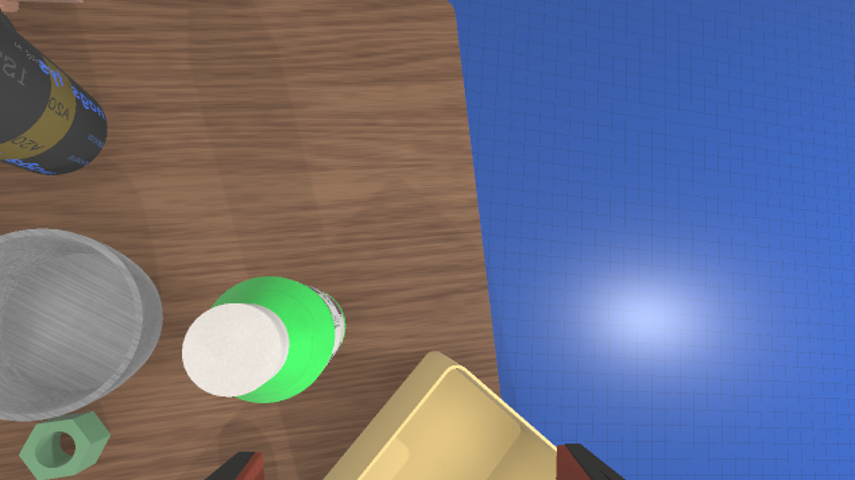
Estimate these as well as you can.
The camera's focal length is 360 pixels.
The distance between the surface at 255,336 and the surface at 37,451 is 210 mm.
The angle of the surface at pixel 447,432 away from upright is 90 deg.
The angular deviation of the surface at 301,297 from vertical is 27 deg.
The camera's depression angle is 76 deg.
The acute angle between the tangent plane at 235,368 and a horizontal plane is 0 deg.
